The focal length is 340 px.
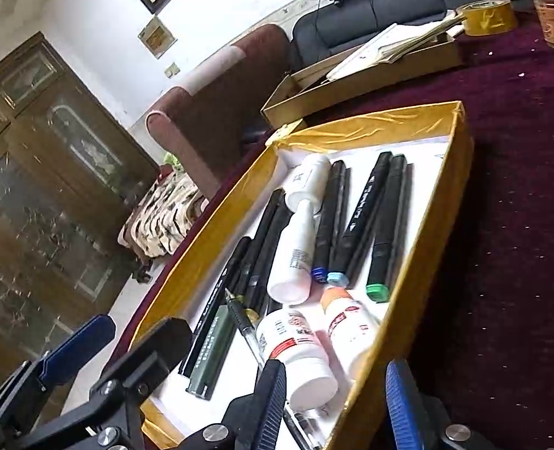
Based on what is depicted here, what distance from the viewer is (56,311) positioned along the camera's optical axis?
7.665ft

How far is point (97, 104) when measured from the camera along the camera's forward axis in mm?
2755

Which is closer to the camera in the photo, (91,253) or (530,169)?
(530,169)

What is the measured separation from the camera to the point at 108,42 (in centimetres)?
230.0

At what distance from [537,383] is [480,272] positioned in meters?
0.075

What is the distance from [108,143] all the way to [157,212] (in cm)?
138.6

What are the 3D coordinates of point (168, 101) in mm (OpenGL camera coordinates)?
(-455, 516, -1273)

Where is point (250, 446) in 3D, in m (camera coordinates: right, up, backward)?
(-0.008, -0.050, -0.066)

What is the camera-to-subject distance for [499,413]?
10.7 cm

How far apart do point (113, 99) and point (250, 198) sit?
3187mm

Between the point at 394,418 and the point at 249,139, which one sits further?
the point at 249,139

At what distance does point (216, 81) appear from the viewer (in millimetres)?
1412

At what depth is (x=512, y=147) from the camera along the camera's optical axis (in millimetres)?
217

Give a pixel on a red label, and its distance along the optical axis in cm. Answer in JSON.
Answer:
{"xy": [284, 346], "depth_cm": 16.7}

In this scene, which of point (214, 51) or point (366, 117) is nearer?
point (366, 117)

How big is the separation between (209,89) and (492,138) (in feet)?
4.434

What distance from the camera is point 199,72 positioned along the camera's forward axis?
4.544ft

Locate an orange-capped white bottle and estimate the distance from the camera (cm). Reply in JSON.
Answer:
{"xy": [348, 322], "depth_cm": 16.2}

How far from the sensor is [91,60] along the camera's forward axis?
8.287 feet
